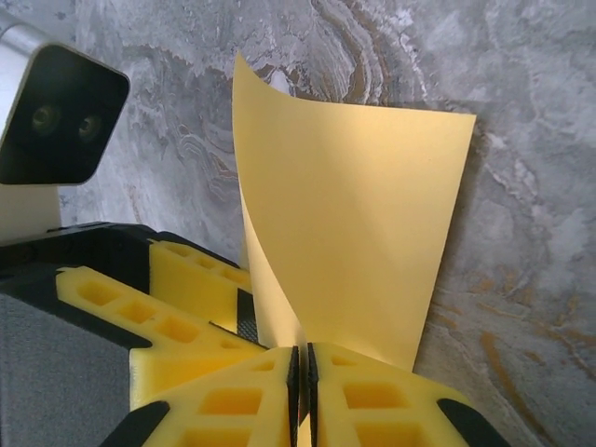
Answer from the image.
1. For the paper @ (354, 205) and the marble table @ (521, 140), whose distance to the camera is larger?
paper
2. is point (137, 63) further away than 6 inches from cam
Yes.
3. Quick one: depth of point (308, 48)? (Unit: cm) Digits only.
12.3
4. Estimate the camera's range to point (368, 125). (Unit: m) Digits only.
0.101
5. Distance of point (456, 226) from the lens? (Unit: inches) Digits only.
3.3
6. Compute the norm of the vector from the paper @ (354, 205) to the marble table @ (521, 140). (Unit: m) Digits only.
0.045
